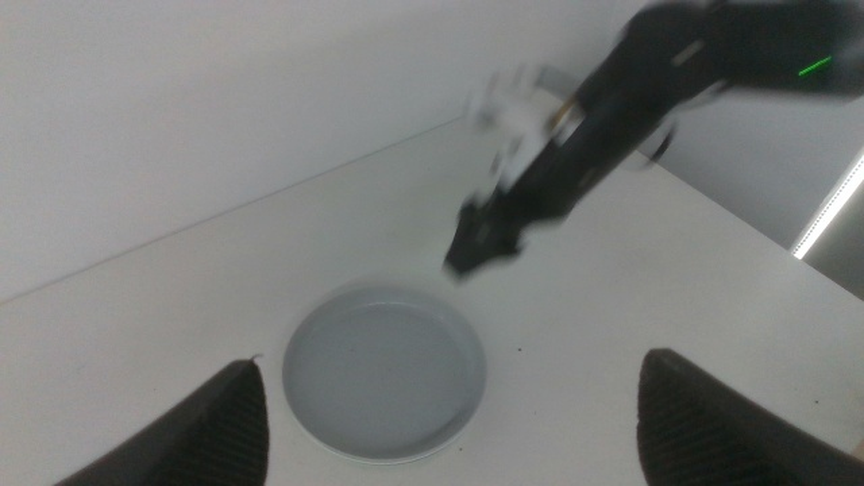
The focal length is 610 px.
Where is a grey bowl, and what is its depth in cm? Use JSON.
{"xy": [385, 362], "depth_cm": 60.6}
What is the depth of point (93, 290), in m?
0.640
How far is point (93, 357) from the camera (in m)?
0.584
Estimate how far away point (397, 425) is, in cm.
55.6
